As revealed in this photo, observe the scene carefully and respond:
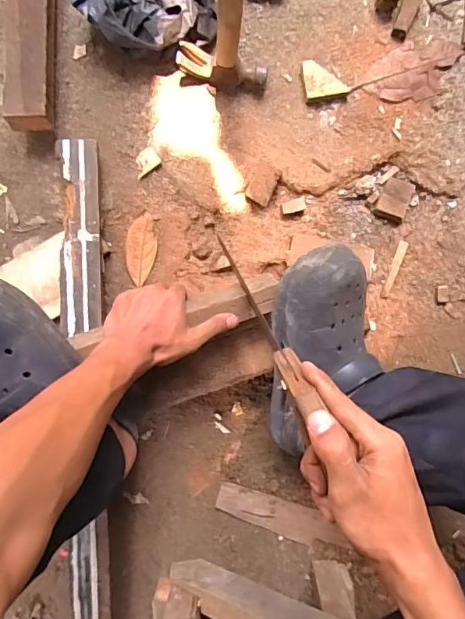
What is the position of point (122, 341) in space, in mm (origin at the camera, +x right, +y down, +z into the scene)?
(-114, 33, 484)

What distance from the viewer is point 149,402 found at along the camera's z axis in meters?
0.576

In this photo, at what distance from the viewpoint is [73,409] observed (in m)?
0.355

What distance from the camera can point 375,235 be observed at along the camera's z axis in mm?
701

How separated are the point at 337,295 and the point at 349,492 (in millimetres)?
234

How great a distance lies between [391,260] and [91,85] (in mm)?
511

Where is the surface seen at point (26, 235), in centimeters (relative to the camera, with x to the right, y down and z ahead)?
(-30.1, -10.9, 68.0)

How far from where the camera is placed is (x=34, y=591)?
696 millimetres

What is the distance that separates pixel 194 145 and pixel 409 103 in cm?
32.2

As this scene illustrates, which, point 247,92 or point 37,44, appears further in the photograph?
point 247,92

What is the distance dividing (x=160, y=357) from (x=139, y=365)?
0.042 meters

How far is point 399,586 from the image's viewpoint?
0.974 feet

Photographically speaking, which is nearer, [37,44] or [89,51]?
[37,44]

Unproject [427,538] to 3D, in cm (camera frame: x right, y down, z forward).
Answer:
(12.6, 14.8, 30.4)

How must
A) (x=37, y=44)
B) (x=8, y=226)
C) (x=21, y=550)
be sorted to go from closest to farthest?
(x=21, y=550), (x=37, y=44), (x=8, y=226)

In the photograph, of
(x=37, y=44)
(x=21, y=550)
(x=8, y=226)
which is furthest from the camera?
(x=8, y=226)

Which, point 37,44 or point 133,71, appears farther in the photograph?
point 133,71

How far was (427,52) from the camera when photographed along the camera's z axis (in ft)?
2.244

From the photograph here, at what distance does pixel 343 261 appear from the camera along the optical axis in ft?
1.617

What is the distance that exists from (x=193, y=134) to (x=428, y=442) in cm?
51.0

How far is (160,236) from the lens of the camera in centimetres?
68.6

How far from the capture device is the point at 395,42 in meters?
0.689

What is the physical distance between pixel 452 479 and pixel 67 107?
68.0 centimetres
